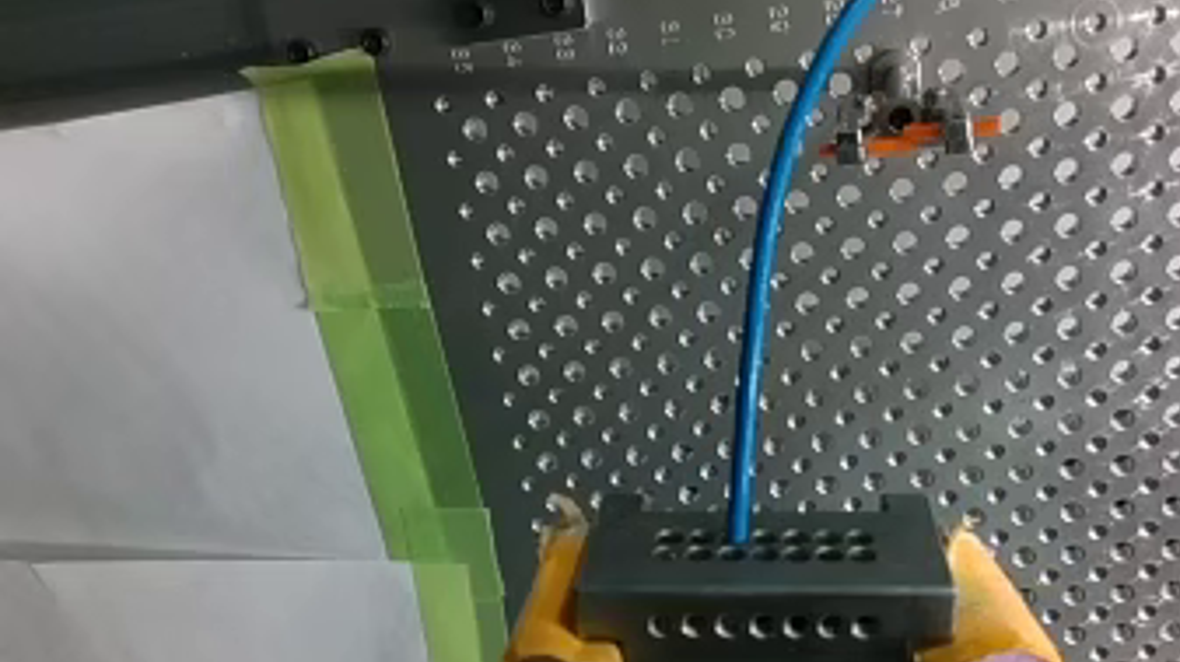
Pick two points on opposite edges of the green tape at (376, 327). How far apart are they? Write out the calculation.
Physical span ≈ 5.1 cm
Opposite edges: (339, 402), (447, 371)
Span in the image = √((447 - 339)² + (402 - 371)²) = 112 px
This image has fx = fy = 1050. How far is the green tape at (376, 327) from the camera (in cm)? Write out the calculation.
Distance from the camera = focal length · physical span / span in the image = 1050 · 5.1 / 112 = 47.8 cm
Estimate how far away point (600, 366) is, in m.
0.44
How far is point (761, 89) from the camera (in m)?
0.39
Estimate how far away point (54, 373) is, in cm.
47.0
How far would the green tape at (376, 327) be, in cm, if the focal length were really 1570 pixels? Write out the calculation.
Distance from the camera = focal length · physical span / span in the image = 1570 · 5.1 / 112 = 71.5 cm
